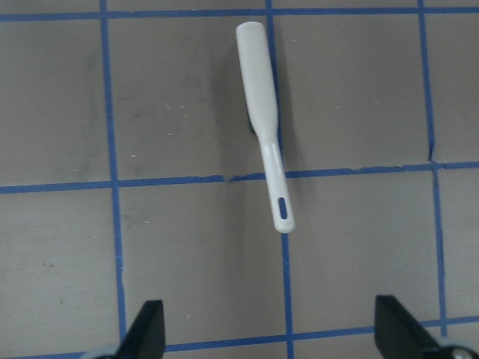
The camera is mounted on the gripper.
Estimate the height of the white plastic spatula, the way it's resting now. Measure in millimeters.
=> About 88 mm.
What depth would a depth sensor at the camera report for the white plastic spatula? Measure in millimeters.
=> About 446 mm.
